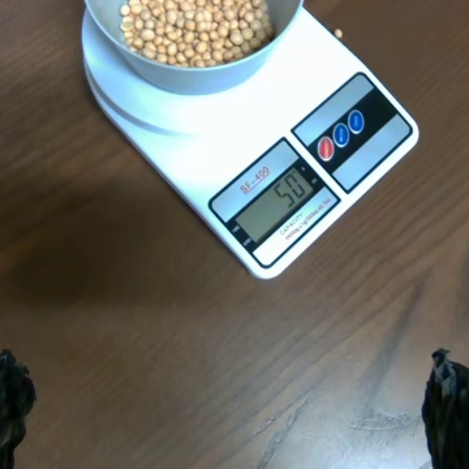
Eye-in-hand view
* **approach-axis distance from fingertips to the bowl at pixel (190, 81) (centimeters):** 17
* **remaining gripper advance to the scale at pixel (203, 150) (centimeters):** 19
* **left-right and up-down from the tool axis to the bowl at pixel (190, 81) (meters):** left by 0.02, up by 0.05
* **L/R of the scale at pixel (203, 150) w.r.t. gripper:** left
